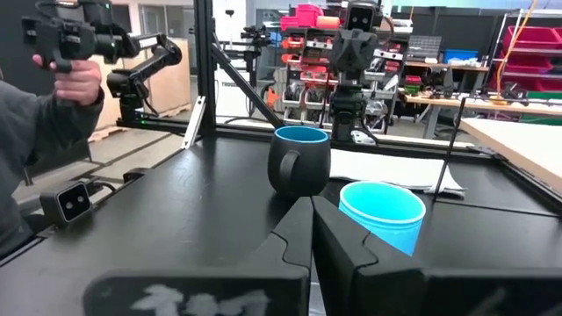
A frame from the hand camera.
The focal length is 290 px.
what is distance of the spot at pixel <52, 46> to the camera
41.9 cm
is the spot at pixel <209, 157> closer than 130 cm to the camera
yes
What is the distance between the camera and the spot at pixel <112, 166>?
266.2 cm
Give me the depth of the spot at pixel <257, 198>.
47.4 cm
